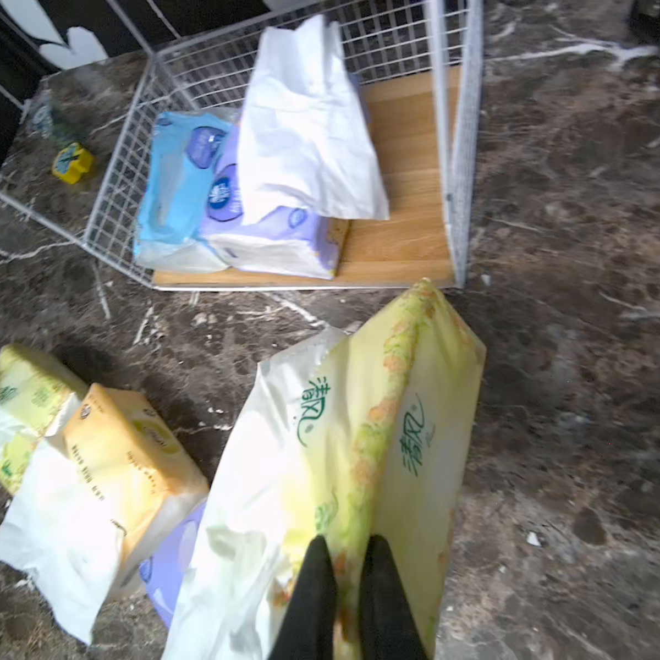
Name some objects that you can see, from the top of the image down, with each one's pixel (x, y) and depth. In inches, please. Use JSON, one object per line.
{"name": "blue tissue packet", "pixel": [186, 149], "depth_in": 13.1}
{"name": "small yellow object", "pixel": [74, 160], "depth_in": 19.1}
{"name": "purple tissue packet", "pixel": [301, 242], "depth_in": 9.7}
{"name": "purple tissue packet", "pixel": [162, 574], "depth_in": 8.7}

